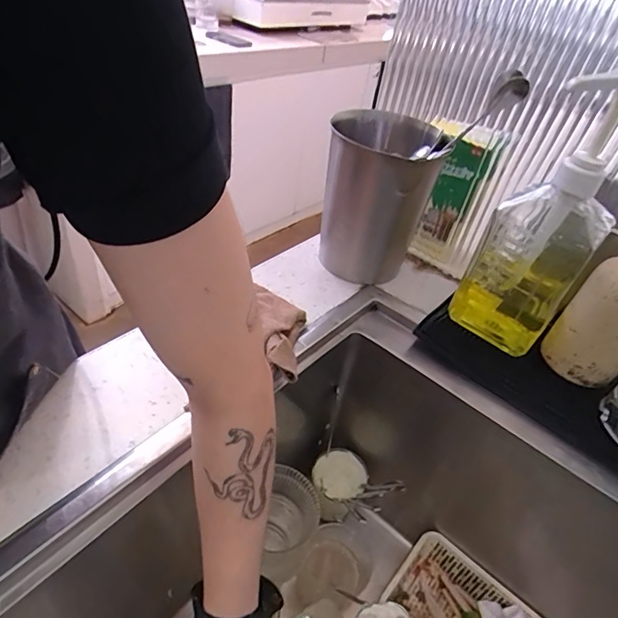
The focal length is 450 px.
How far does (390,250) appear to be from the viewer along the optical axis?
22.43 inches

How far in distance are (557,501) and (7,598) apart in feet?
1.703

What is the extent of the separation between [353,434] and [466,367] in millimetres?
203

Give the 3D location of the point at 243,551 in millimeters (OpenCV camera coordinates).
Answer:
(-51, 188, 349)

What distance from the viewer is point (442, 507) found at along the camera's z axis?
1.916ft

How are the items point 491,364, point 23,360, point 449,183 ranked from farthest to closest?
point 449,183 → point 491,364 → point 23,360

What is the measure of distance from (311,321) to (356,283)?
9.8 cm

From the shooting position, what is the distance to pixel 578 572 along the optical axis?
0.508 metres

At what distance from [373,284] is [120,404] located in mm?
334

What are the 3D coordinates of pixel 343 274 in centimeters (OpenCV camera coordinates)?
(4.4, -4.5, 58.5)

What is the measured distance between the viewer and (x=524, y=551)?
1.760 feet

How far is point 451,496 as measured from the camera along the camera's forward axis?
57.4 centimetres

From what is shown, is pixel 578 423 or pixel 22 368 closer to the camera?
pixel 22 368

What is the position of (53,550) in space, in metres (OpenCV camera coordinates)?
(-0.176, 0.166, 0.310)

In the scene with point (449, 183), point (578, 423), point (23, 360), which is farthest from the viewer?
point (449, 183)

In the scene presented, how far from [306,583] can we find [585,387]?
404 mm

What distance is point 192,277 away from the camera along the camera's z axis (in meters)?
0.226

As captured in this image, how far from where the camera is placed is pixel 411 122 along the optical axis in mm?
560

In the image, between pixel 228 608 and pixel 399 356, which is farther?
pixel 399 356

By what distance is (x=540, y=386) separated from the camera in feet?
1.615

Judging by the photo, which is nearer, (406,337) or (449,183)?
(406,337)

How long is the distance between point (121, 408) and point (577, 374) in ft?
1.511

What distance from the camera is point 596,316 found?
449mm
